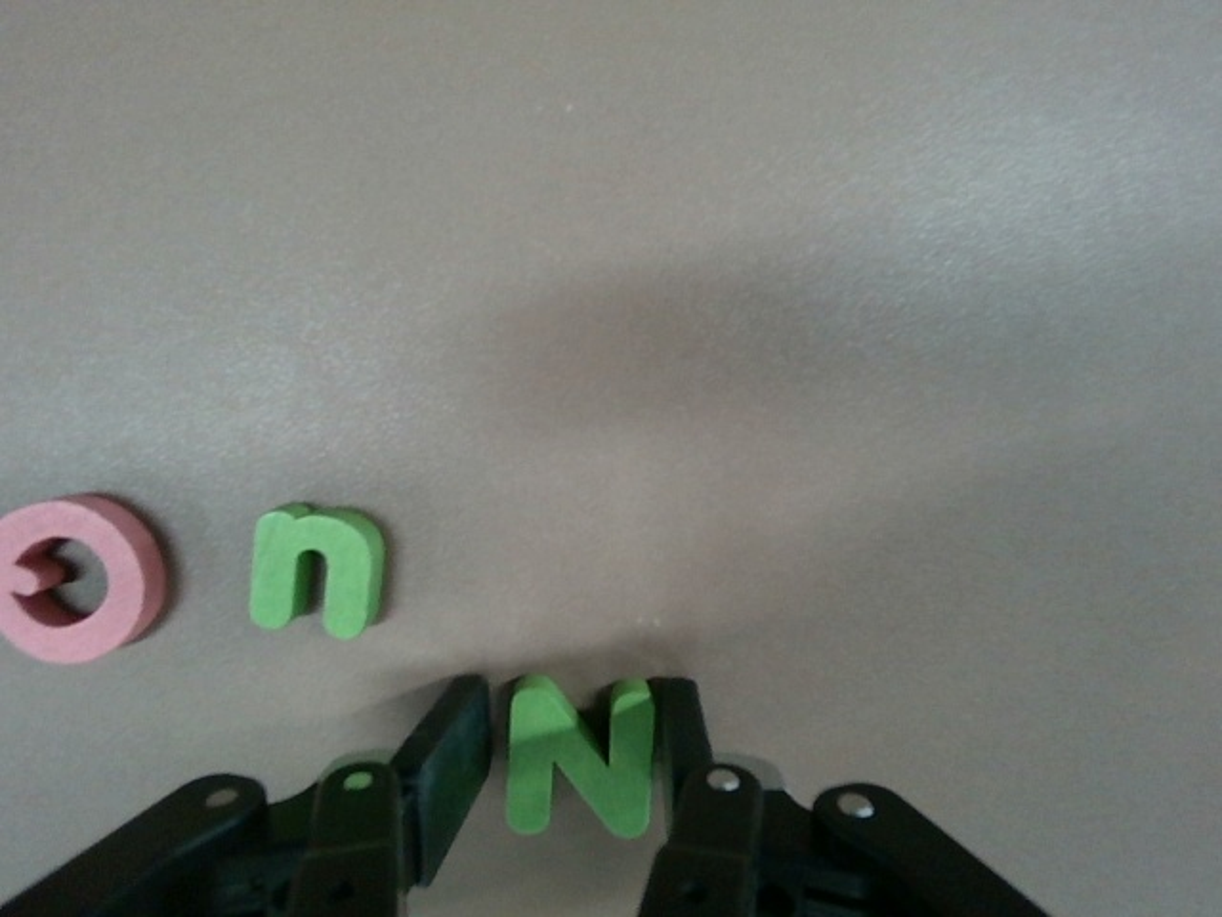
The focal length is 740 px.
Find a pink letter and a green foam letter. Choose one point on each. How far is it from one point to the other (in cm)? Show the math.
Pink letter: at (35, 621), depth ≈ 14.5 cm
Green foam letter: at (548, 734), depth ≈ 14.8 cm
Gap across the image ≈ 10.4 cm
Depth gap = 14.8 - 14.5 = 0.3 cm
Straight-line distance = √(gap across the image² + depth gap²) = √(10.4² + 0.3²) = 10.4 cm
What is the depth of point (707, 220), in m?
0.145
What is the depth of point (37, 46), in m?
0.138
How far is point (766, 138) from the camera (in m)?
0.143
